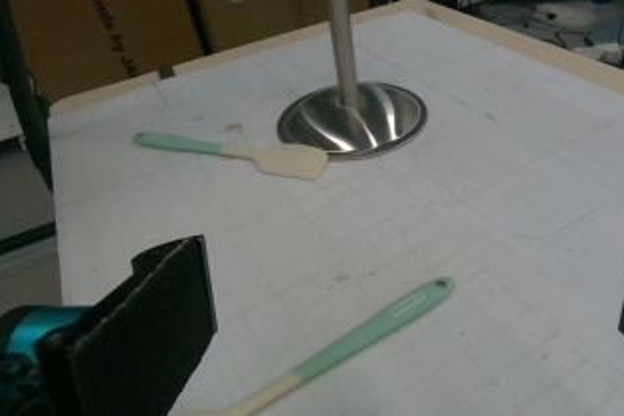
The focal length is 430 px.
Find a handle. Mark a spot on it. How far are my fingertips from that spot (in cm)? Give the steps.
Where the fingertips would meet: at (404, 257), depth ~ 11.2 cm
Handle: at (420, 300), depth ~ 25.4 cm
Ahead = object depth - fingertip depth = 25.4 - 11.2 = 14.2 cm
Right of the fingertips ~ 2.1 cm
Down from the fingertips ~ 3.3 cm
Straight-line distance = sqrt(ahead**2 + right**2 + down**2) = sqrt(14.2**2 + 2.1**2 + 3.3**2) = 14.7 cm
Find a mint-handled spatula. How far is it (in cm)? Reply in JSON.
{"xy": [284, 159], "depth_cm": 38.1}
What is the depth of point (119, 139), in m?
0.439
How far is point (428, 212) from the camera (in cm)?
31.6
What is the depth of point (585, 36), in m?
2.064
